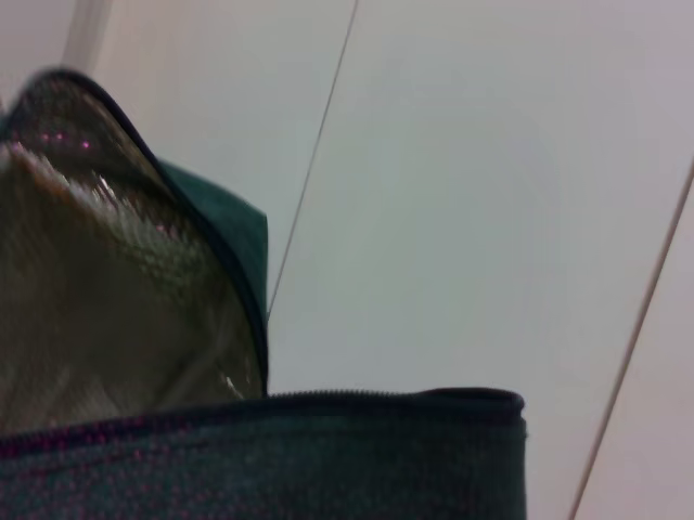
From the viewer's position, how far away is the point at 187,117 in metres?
0.77

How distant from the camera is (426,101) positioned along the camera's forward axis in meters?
0.51

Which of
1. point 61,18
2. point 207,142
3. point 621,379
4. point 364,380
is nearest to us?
point 621,379

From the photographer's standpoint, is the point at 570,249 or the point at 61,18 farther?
the point at 61,18

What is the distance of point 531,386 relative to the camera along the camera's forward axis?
43.9 cm

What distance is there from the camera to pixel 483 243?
18.51 inches

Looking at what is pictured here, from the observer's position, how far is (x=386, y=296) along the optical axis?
1.733 feet

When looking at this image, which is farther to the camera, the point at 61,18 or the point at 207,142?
the point at 61,18

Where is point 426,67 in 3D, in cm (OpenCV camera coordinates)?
(5.7, -15.3, 51.7)

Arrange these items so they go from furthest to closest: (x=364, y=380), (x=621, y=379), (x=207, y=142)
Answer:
1. (x=207, y=142)
2. (x=364, y=380)
3. (x=621, y=379)

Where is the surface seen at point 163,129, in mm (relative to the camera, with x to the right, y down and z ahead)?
(-234, -162, 807)

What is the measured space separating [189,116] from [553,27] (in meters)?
0.46

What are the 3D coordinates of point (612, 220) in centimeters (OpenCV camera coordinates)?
(16.0, -2.6, 41.0)

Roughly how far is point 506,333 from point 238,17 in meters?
0.46

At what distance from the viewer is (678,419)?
0.38 meters

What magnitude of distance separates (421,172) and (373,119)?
73mm

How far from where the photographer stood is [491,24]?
480 mm

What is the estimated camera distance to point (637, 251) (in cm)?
39.8

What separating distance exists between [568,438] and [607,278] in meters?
0.10

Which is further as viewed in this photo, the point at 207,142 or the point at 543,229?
the point at 207,142

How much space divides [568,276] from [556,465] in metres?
0.12

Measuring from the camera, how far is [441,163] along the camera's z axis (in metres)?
0.50

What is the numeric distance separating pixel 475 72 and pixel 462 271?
0.15 metres
